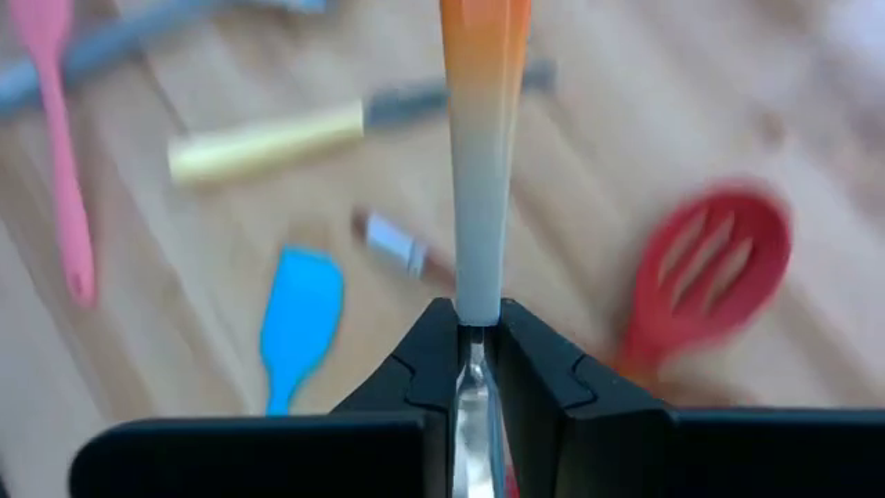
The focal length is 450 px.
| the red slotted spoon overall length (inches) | 4.1 |
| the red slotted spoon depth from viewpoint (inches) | 8.4 |
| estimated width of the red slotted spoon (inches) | 2.2 |
